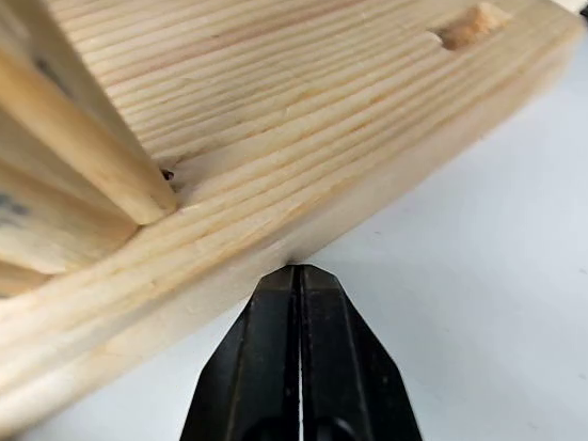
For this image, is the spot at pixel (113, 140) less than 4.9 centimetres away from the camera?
no
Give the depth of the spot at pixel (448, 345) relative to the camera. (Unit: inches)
3.5 inches
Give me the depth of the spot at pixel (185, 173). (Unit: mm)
86 millimetres
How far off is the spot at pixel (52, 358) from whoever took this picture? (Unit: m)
0.065 metres
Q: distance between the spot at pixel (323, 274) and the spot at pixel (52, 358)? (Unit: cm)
6.2 centimetres
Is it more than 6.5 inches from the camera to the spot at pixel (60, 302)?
no
